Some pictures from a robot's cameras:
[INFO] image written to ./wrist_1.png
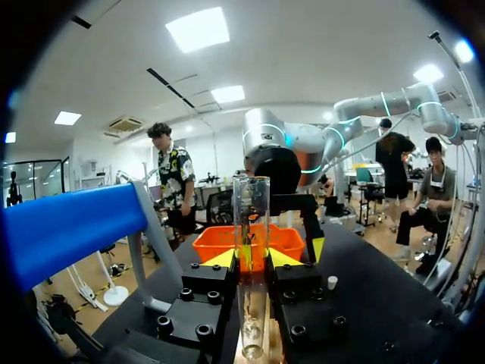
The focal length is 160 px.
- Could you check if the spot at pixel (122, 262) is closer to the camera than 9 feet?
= yes
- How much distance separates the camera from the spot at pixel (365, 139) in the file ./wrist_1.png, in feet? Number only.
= 15.3
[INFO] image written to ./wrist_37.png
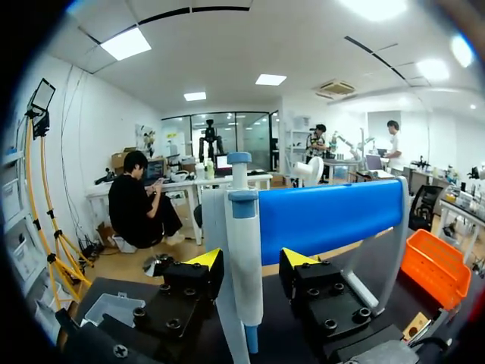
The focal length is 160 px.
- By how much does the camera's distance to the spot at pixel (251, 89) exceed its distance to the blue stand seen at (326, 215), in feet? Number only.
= 11.6
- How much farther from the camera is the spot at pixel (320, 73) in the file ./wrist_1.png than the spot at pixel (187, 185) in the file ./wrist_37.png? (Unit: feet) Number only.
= 1.7
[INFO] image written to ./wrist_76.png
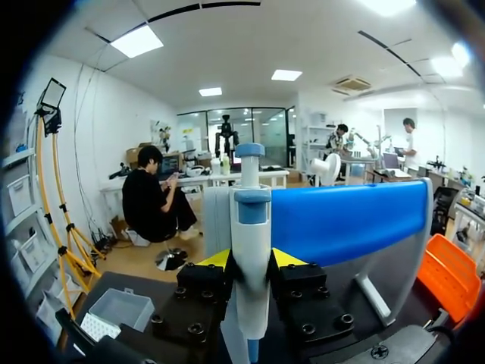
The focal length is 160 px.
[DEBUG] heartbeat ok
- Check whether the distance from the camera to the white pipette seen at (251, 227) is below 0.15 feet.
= no
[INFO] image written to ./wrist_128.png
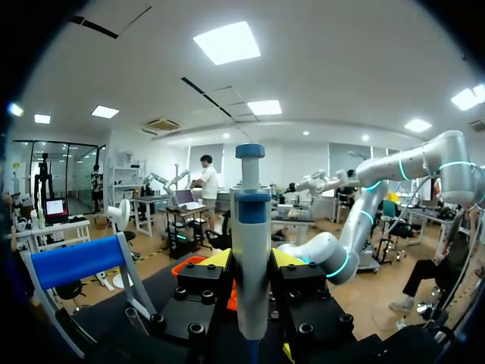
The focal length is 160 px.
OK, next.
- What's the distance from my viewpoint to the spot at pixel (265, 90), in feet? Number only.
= 7.4
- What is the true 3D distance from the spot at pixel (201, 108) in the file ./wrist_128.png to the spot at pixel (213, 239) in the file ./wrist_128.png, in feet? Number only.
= 8.4
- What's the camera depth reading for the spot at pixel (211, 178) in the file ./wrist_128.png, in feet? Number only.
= 9.1
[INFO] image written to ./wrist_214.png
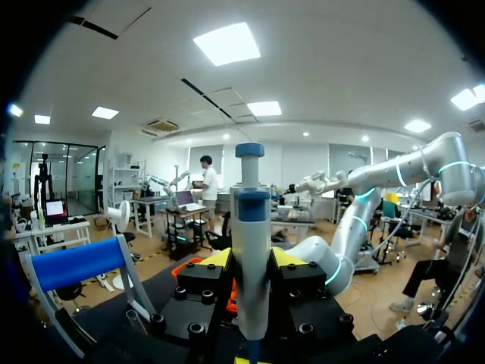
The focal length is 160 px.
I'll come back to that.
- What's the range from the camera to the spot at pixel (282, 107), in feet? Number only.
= 9.2
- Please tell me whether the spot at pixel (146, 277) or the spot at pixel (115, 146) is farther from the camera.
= spot at pixel (115, 146)
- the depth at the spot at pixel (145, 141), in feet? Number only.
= 13.8
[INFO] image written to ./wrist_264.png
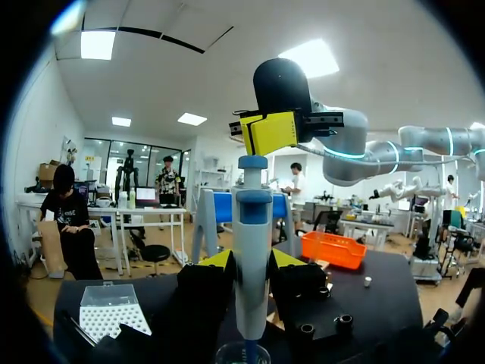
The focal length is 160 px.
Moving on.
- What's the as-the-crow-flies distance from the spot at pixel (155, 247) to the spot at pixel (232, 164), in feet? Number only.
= 14.6
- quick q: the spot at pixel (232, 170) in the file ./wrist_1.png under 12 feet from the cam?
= no
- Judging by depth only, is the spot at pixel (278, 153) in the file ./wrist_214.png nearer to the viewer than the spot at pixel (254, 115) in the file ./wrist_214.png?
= no
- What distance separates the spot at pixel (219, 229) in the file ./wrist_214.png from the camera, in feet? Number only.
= 11.5
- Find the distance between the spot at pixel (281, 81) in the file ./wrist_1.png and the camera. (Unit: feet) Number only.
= 7.9
